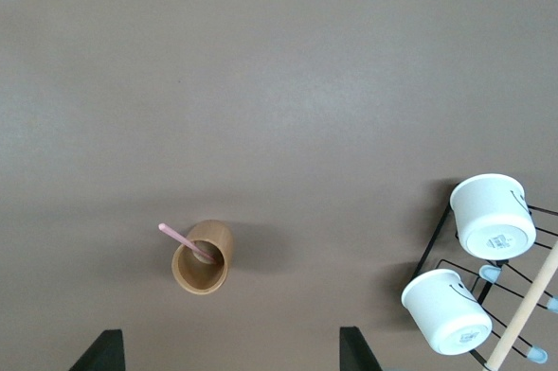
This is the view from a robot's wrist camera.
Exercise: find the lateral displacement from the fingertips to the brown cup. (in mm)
72 mm left.
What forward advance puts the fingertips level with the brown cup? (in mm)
Approx. 395 mm.
